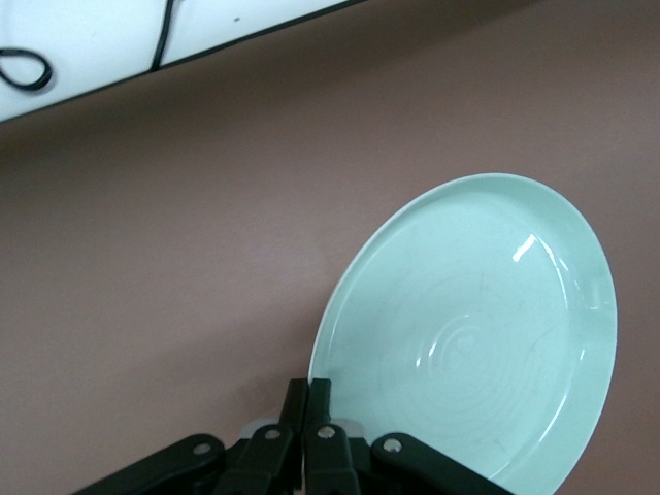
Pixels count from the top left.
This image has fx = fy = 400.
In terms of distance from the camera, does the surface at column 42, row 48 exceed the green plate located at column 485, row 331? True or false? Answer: True.
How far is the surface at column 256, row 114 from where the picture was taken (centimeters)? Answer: Somewhere near 34.0 centimeters.
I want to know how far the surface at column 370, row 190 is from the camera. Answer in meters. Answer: I'd say 0.339 meters.
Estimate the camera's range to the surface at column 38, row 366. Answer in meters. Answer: Estimated at 0.309 meters.
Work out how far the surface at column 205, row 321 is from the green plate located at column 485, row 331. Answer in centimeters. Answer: Somewhere around 21.7 centimeters.
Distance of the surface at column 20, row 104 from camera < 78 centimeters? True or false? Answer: True.
